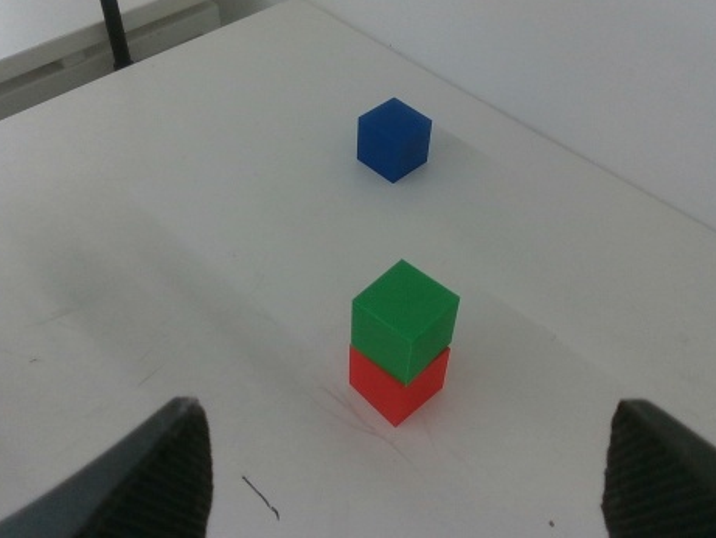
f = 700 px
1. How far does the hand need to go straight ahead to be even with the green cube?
approximately 30.0 cm
